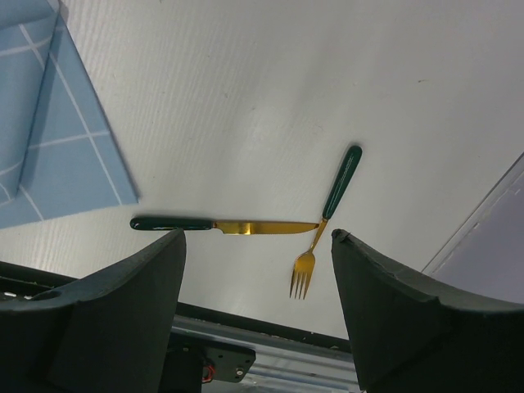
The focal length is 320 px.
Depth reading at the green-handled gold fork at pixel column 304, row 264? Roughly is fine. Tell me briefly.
Estimated at 37cm.
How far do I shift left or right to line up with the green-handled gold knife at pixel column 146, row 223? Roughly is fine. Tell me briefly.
Probably 12cm to the left.
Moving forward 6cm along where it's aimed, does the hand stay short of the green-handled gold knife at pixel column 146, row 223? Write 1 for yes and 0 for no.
1
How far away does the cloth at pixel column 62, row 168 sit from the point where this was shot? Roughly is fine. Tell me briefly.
The depth is 29cm.
